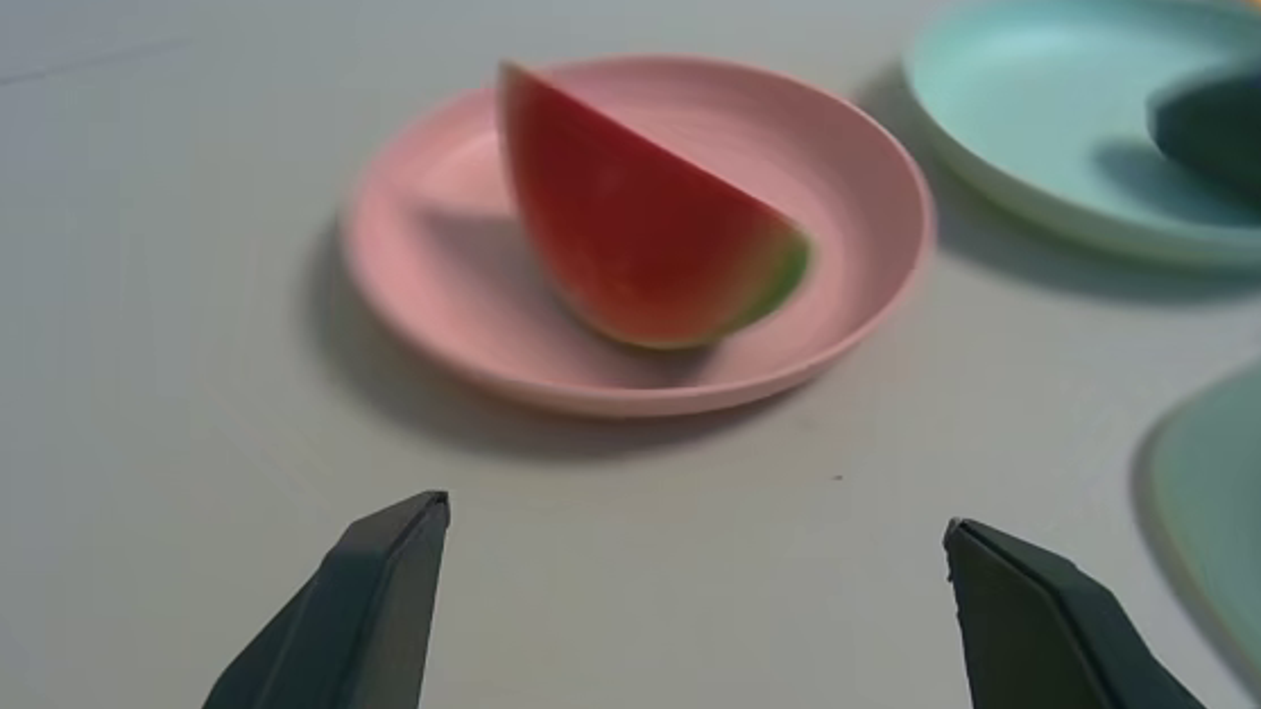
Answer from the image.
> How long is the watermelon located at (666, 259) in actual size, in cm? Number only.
8.9
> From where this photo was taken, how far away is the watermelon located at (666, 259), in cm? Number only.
24.5
